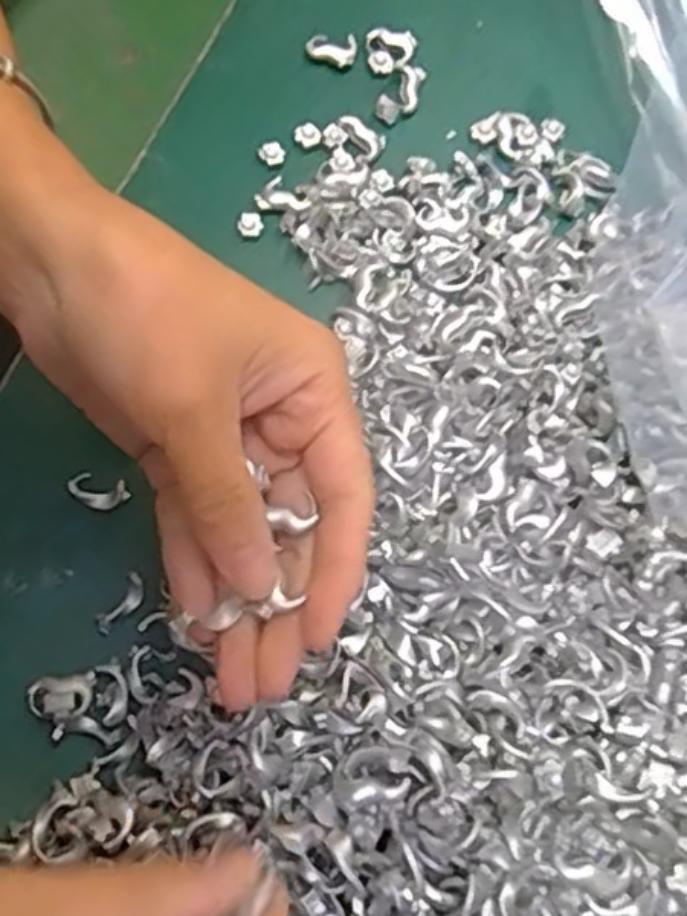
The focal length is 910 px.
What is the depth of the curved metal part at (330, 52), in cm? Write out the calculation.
Endpoints: (305, 53), (357, 51)
Physical size ≈ 2.1 cm
Size in pixels = √((357 − 305)² + (53 − 51)²) = 52 px
Depth = focal length × physical size / size in pixels = 910 × 2.1 / 52 = 36.8 cm
